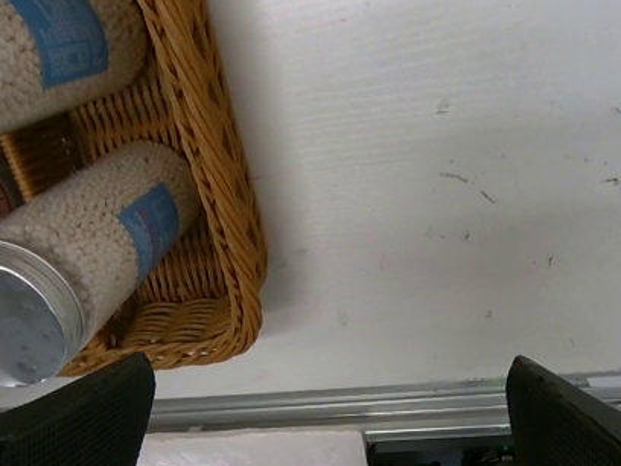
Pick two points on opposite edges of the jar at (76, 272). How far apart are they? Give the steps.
Physical size ≈ 5.5 cm
Edges: (21, 207), (112, 314)
Size in the image = sqrt((112 - 21)^2 + (314 - 207)^2) = 140 px
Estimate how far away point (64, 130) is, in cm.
33.0
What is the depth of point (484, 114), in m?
0.31
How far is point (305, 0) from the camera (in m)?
0.29
